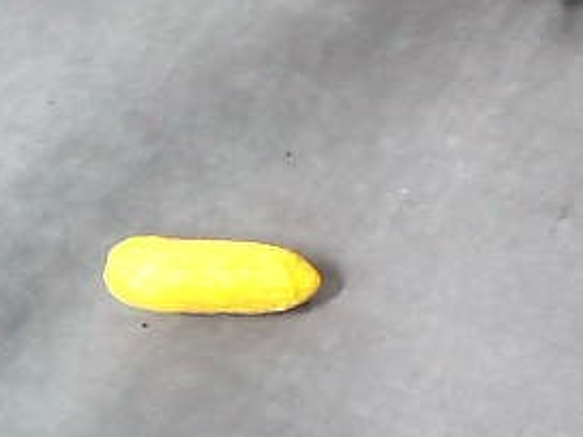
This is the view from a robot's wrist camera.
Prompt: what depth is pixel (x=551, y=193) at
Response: 20.6 inches.

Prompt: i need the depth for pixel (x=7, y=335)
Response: 25.0 inches.

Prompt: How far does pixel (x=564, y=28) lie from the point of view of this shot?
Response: 23.0 inches.

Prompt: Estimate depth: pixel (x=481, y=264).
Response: 20.4 inches.

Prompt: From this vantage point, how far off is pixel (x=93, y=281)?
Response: 24.8 inches.

